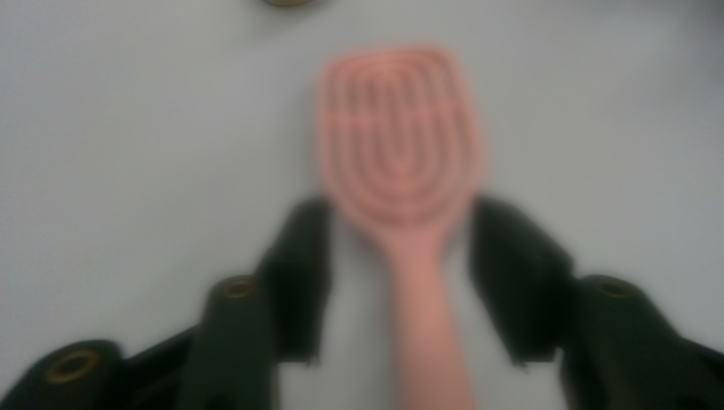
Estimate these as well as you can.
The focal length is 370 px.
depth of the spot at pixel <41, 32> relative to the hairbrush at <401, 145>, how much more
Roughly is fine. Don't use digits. Eight centimetres.
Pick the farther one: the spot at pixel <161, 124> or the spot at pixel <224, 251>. The spot at pixel <161, 124>.
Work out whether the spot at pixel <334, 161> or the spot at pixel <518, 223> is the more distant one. The spot at pixel <334, 161>.
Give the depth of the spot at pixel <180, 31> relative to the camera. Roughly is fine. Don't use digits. Twenty-five centimetres.
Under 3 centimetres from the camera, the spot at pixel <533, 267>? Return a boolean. False
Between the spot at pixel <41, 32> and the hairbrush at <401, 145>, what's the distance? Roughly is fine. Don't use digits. Twenty-six centimetres.
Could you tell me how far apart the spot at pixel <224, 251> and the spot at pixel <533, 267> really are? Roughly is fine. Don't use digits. Fourteen centimetres.
